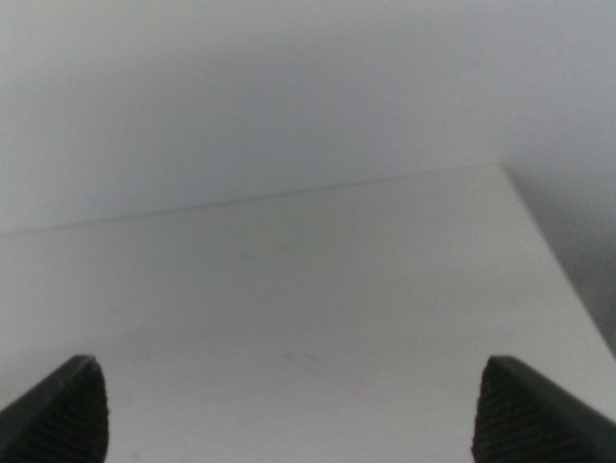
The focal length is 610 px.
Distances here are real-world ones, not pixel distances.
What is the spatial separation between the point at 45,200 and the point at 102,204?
2.37 inches

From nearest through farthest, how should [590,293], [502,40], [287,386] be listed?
1. [287,386]
2. [502,40]
3. [590,293]

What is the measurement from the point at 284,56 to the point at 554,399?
0.513 m

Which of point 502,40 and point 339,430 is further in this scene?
point 502,40

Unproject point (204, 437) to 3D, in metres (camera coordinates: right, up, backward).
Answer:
(-0.072, -0.144, -0.426)

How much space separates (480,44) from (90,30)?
0.357 m

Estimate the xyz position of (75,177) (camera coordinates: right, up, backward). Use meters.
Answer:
(-0.243, 0.056, -0.629)

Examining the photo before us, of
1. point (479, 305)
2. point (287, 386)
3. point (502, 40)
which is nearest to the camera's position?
point (287, 386)

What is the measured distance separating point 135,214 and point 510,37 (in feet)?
1.352

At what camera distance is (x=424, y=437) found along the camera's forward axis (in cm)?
41.3

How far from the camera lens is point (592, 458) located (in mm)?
86

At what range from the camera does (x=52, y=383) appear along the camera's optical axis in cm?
9.7

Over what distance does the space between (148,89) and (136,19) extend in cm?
6.5

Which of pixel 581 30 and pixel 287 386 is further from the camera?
pixel 581 30

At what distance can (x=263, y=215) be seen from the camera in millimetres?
626

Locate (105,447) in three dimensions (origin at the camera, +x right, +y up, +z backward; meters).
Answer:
(-0.038, -0.041, -0.114)

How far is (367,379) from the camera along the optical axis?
17.83 inches

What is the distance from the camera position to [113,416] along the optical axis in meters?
0.447

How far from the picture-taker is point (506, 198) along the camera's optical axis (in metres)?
0.607

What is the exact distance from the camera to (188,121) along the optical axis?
1.979 feet

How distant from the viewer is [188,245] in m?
0.600

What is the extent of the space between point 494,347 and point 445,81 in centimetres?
26.7

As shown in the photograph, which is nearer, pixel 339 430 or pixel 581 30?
pixel 339 430
